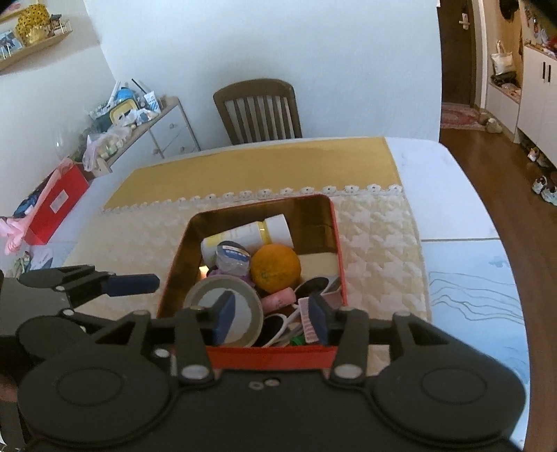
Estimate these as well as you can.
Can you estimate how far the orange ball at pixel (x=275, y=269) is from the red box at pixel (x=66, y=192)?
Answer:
81.1 centimetres
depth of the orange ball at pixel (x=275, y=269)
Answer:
25.2 centimetres
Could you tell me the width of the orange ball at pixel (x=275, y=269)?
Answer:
5.1 centimetres
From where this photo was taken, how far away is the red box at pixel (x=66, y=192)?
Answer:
64.8 centimetres
